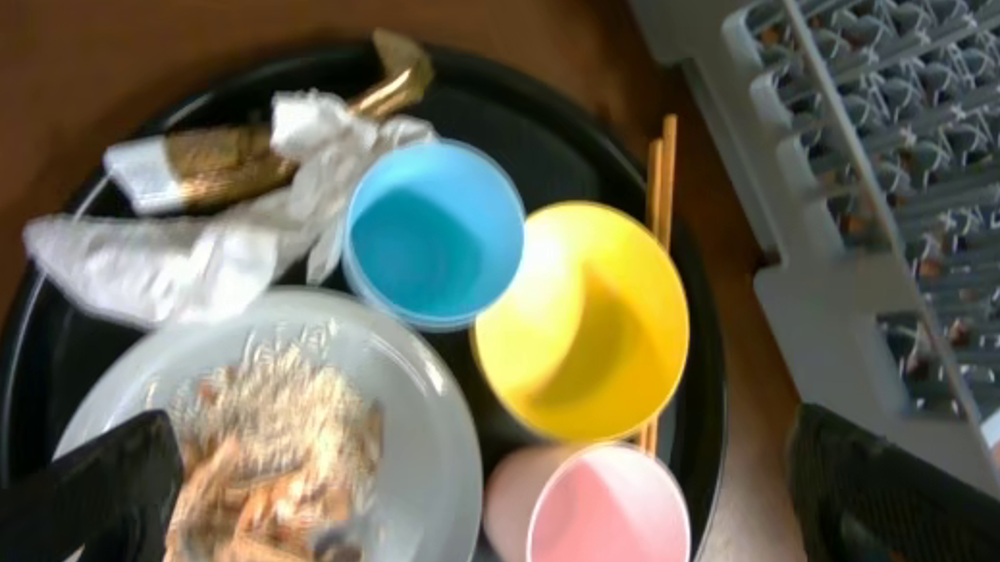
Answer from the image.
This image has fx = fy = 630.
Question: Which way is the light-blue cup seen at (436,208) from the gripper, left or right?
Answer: That's left.

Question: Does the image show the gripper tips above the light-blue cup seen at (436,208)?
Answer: No.

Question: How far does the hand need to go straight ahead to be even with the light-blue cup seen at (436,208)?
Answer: 20.5 centimetres or so.

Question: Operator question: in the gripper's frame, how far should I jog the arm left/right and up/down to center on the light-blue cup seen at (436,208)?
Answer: It's 2.4 centimetres left and 5.6 centimetres down.

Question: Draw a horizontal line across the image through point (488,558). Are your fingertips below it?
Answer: No.

